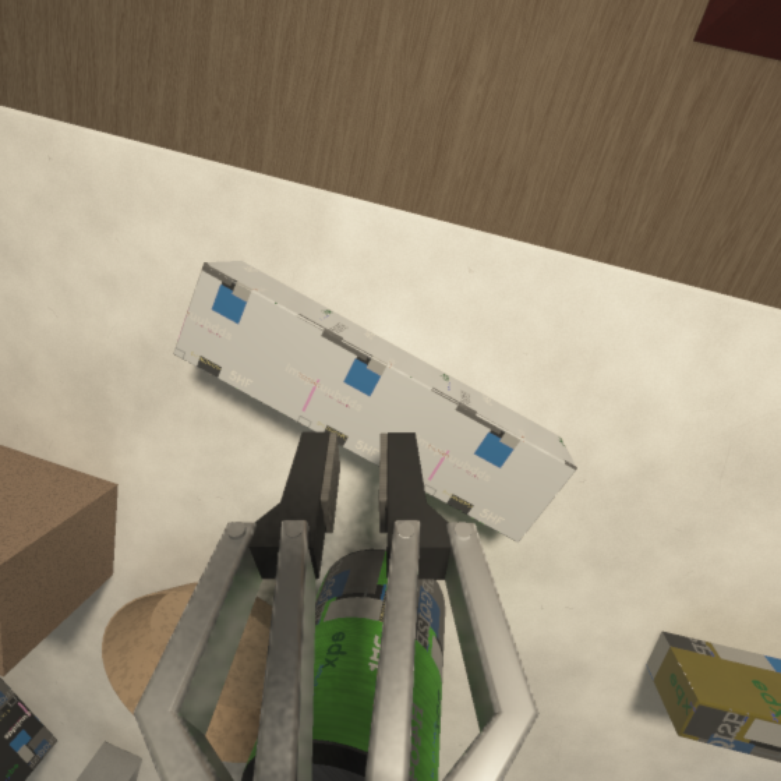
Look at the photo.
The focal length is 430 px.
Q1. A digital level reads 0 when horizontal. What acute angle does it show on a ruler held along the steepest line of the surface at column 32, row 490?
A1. Approximately 90 deg

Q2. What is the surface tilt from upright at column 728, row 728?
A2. Approximately 90 deg

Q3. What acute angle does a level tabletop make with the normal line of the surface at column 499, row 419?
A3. Approximately 1 deg

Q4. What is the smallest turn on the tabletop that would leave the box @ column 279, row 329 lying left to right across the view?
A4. Approximately 28 deg

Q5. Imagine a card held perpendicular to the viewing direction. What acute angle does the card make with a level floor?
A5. Approximately 20 deg

